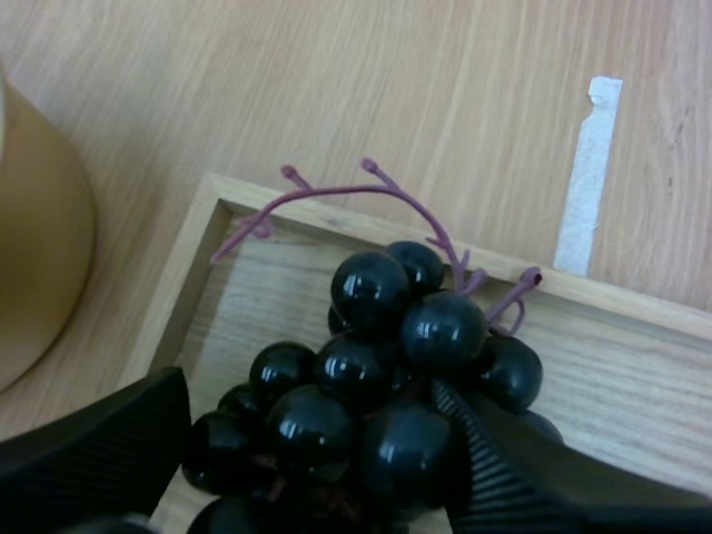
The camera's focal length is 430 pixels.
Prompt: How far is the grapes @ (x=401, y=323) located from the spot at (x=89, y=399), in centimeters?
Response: approx. 11.4 centimeters

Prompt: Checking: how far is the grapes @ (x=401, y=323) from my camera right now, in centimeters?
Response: approx. 9.9 centimeters

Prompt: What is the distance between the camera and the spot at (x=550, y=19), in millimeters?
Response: approx. 163 millimeters

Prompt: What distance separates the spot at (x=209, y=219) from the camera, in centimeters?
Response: approx. 13.7 centimeters

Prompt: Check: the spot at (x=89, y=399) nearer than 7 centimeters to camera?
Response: no

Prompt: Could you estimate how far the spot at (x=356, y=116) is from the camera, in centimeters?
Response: approx. 15.9 centimeters

